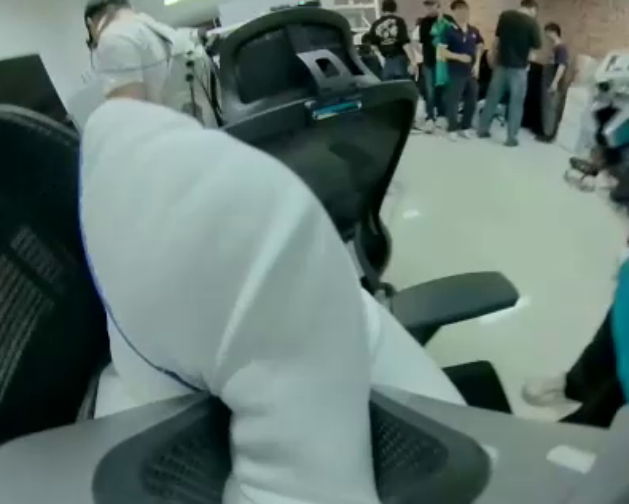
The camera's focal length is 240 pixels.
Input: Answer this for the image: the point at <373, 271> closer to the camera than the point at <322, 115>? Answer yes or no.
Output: no
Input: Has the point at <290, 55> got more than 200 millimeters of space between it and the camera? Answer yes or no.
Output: yes
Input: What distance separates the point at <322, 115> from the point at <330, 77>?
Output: ~70 millimeters
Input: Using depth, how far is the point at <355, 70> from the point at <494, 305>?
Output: ~555 millimeters
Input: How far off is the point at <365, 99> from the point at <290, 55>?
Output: ~164 millimeters
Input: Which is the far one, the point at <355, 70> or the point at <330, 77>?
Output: the point at <355, 70>
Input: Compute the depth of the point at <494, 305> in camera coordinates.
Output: ~374 millimeters
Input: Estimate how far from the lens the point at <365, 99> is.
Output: ~423 millimeters
